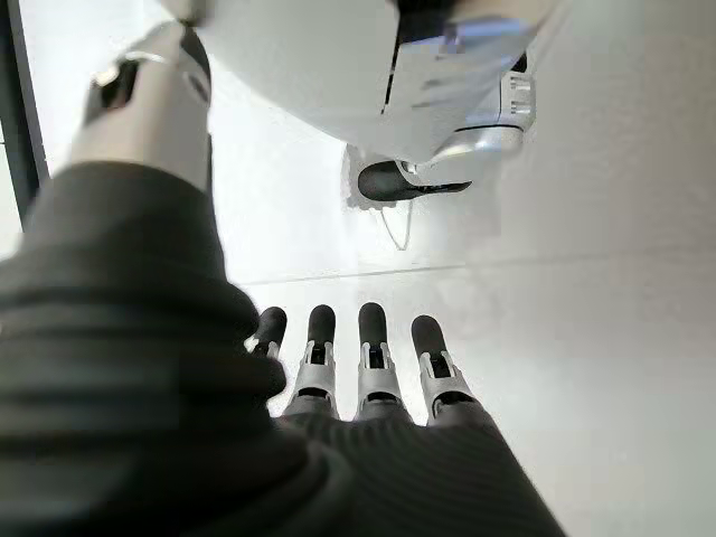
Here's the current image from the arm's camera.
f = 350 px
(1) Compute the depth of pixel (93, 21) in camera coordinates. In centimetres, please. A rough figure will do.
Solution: ~39 centimetres
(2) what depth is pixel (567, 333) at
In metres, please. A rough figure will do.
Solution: ~0.40 metres
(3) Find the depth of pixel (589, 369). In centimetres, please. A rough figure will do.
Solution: ~39 centimetres
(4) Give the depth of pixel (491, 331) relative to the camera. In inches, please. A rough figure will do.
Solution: ~16 inches
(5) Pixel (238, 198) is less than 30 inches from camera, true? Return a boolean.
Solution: true
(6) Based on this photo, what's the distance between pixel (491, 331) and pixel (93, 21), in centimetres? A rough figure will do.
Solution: ~56 centimetres
